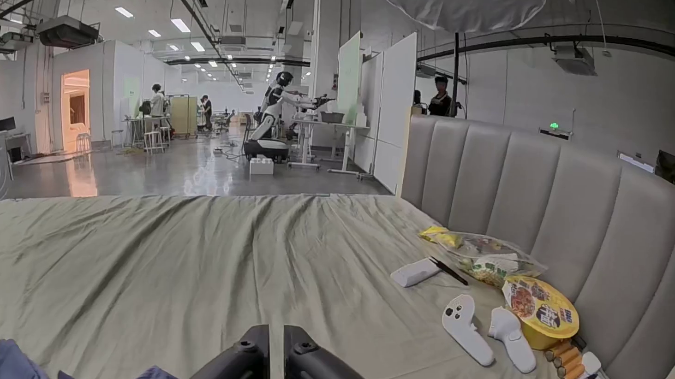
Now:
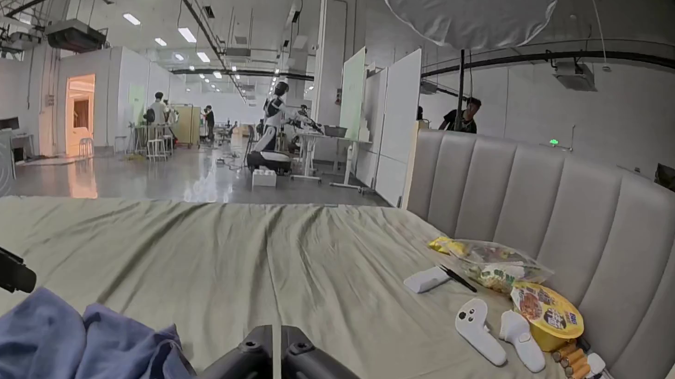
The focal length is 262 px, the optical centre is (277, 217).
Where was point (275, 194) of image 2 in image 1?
[272, 182]
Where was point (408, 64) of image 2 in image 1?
[404, 48]
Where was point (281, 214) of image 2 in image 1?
[271, 205]
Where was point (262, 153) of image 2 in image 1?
[260, 141]
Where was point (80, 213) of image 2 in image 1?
[73, 214]
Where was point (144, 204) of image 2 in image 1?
[135, 200]
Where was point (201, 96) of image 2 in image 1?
[198, 86]
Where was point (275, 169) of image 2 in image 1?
[272, 157]
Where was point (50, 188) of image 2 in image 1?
[50, 186]
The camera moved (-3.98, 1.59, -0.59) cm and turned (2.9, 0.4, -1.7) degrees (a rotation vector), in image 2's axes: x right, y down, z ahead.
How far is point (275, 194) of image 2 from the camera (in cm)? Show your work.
Match in image 1: (272, 182)
Lens distortion: small
Corrected for the turn = (272, 182) rotated by (-2.9, -0.4, 1.7) degrees = (271, 195)
Disparity in x = 271 − 275 = -4 px, too small to triangulate
Estimated depth ≈ 319.7 cm
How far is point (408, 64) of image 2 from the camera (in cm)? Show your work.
Match in image 1: (404, 48)
Lens distortion: too large to triangulate
Estimated depth ≈ 230.3 cm
